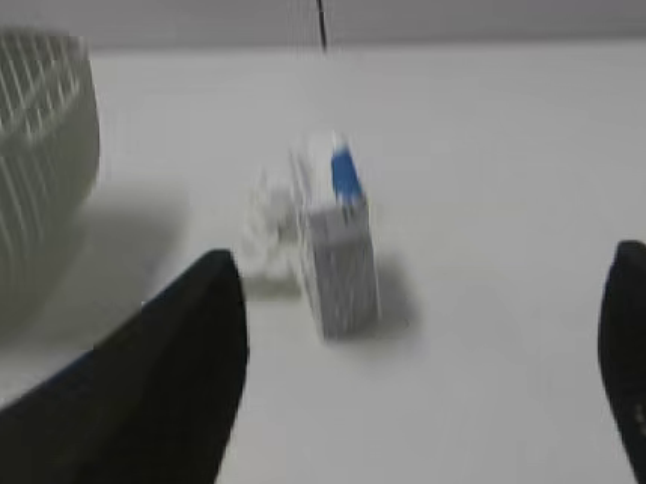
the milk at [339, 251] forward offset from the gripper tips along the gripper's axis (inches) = 10.0
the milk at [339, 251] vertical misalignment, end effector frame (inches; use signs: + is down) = 5.8
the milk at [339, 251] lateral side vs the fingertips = left
